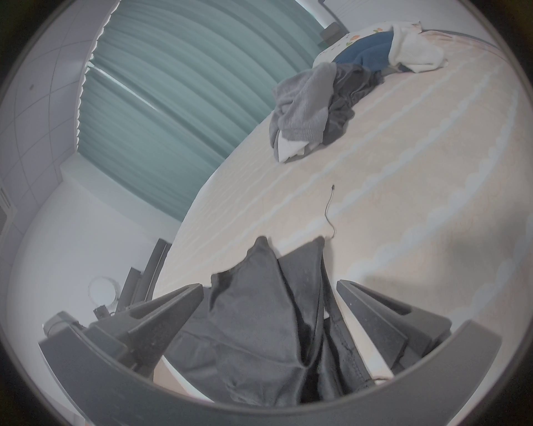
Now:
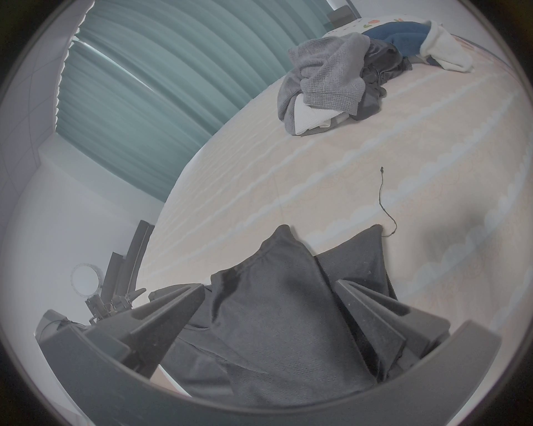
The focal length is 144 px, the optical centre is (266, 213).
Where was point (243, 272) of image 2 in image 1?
[234, 273]
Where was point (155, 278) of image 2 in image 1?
[170, 288]
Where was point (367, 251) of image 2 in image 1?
[309, 251]
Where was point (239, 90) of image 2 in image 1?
[245, 116]
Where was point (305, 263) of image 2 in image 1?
[272, 264]
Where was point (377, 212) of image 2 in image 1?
[323, 222]
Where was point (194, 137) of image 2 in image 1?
[207, 161]
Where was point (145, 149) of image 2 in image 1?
[163, 173]
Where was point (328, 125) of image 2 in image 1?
[303, 152]
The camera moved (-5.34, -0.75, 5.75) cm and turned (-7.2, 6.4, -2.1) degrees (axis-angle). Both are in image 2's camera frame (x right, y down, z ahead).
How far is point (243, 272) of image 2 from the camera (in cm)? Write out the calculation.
Match in image 1: (234, 273)
Lens distortion: small
Without the rotation = (234, 273) rotated by (7.2, -6.4, 2.1) degrees = (217, 253)
Disparity in x = 217 − 243 = -26 px
Pixels from centre = 217 − 266 = -49 px
Depth = (focal length × move right − pixels from centre × move ahead) / disparity = (144 × (-5.34) − (-49) × 5.75) / (-26) = (-768.96 − (-281.75)) / (-26) = -487.21 / (-26) = 18.7 cm
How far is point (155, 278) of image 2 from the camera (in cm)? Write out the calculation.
Match in image 1: (170, 288)
Lens distortion: too large to triangulate
Depth ≈ 45.4 cm
